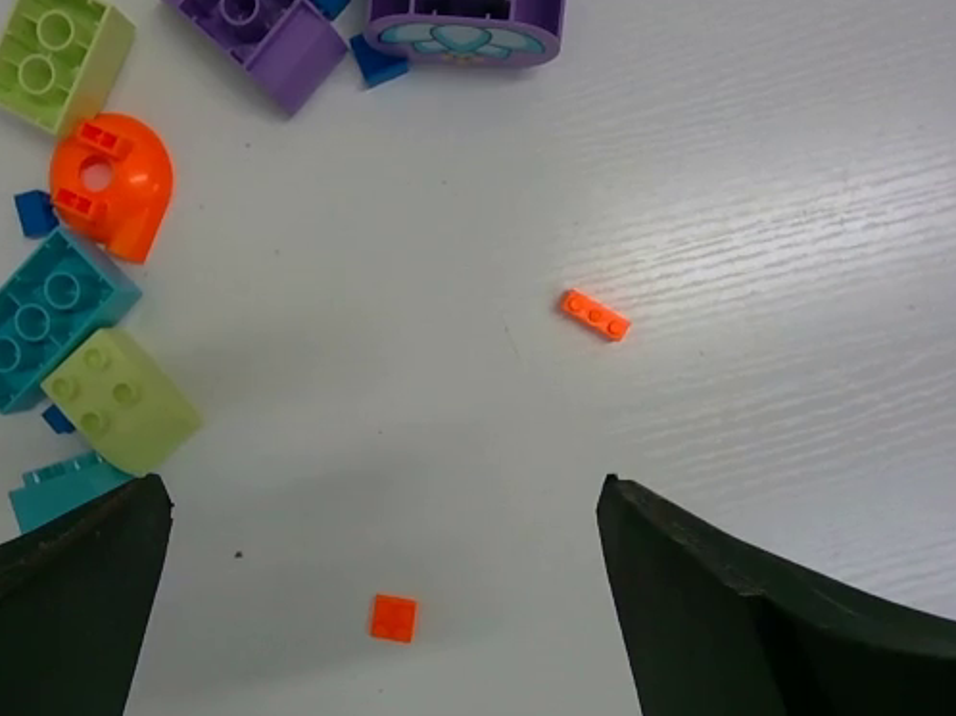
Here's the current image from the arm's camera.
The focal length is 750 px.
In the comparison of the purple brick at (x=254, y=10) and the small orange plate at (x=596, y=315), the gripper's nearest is the small orange plate.
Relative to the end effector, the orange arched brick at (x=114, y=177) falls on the left.
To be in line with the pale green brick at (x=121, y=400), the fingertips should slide 9.5 centimetres to the left.
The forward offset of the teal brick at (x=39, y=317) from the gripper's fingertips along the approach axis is 11.5 centimetres.
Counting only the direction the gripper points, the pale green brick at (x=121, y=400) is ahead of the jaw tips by 9.0 centimetres.
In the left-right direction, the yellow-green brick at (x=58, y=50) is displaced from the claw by 11.2 centimetres to the left.
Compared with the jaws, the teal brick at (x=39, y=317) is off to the left.
